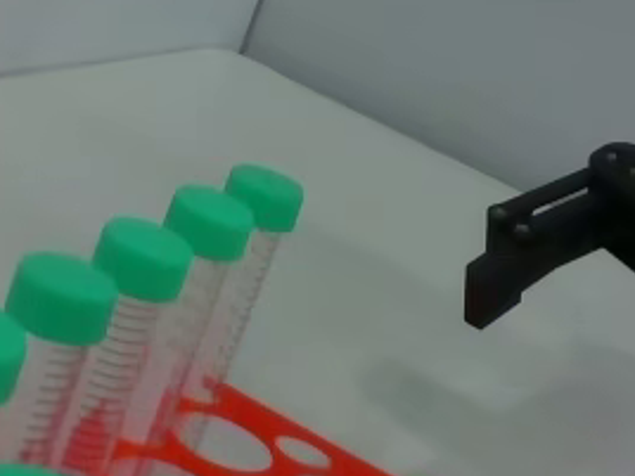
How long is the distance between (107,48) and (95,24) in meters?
0.029

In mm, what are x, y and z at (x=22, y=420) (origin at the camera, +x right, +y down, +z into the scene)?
(-59, 37, 285)

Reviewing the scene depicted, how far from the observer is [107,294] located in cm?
28.4

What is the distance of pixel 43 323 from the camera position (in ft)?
0.908

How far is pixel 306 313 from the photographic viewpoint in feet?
2.015

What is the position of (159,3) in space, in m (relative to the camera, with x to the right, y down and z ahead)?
(-0.094, -0.141, 0.866)

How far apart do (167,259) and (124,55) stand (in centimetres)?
56.9

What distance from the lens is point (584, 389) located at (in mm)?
659

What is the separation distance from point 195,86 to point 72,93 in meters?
0.118

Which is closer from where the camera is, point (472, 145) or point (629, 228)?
point (629, 228)

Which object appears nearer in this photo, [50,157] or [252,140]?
[50,157]

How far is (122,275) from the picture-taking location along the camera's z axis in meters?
0.298

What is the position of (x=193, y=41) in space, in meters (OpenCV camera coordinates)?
(-0.080, -0.127, 0.930)

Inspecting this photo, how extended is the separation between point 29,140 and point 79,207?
2.63 inches

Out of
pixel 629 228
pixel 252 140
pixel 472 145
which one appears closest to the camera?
pixel 629 228

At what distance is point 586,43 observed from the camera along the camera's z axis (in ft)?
3.024

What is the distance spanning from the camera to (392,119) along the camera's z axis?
97.6cm

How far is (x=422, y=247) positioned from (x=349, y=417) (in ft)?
0.750

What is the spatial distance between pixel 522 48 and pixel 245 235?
2.082ft

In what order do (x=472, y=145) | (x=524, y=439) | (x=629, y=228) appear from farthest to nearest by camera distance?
(x=472, y=145), (x=524, y=439), (x=629, y=228)

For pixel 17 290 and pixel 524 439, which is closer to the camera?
pixel 17 290

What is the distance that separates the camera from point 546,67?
3.061 ft

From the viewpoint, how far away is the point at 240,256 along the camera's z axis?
0.337 meters
